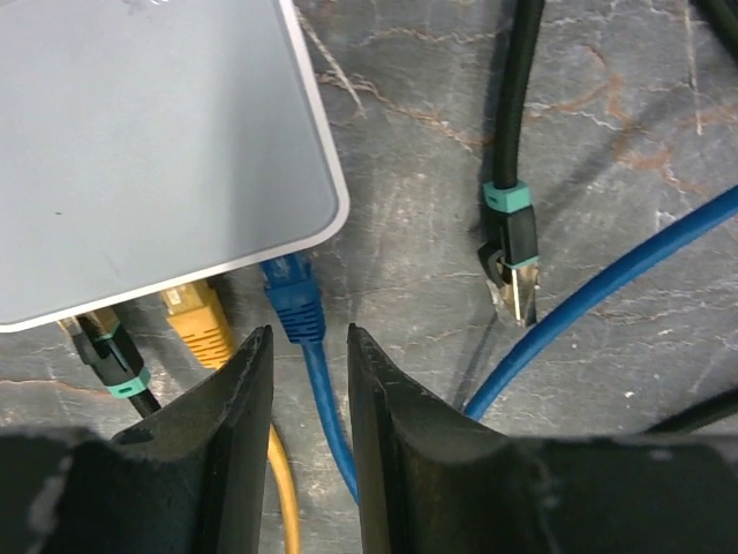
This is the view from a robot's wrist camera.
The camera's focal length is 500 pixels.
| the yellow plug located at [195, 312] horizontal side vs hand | left |
